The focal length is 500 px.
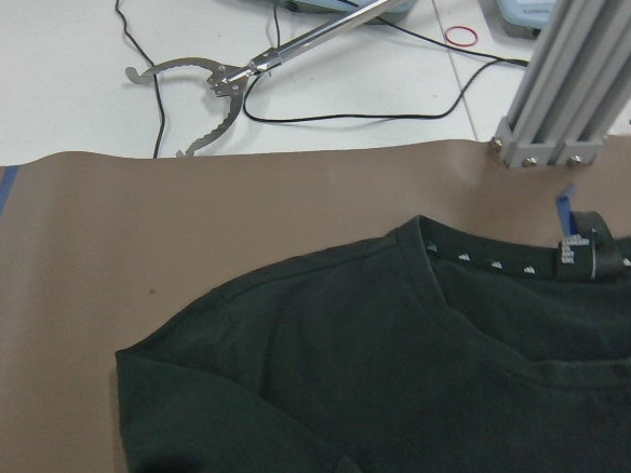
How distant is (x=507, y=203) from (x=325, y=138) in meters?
0.239

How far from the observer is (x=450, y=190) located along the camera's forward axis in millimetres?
364

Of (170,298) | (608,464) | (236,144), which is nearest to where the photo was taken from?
(608,464)

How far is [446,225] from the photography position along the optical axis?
0.349m

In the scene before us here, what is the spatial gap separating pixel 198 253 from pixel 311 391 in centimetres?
12.2

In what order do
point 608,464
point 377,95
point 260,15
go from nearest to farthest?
point 608,464 < point 377,95 < point 260,15

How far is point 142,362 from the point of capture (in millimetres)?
288

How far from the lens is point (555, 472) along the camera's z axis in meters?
0.256

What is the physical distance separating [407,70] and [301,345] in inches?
16.74

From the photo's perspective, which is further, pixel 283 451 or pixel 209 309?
pixel 209 309

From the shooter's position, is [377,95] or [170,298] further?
[377,95]

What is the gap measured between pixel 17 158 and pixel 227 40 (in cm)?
28.7

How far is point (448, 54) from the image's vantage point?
621mm

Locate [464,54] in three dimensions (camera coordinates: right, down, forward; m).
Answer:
(0.182, -0.223, 0.621)

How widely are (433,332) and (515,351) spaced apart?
4.7cm

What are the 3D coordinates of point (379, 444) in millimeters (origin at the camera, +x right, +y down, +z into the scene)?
(34, 109, 264)

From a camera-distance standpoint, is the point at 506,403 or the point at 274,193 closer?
the point at 506,403

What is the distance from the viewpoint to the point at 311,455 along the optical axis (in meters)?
0.260

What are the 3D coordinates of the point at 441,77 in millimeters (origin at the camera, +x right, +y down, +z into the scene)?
(148, -188, 598)

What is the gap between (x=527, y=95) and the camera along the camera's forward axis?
334mm

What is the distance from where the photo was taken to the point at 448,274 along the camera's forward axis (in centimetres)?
32.1

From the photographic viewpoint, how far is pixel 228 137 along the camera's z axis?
21.34 inches

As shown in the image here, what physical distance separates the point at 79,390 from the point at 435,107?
0.458 meters
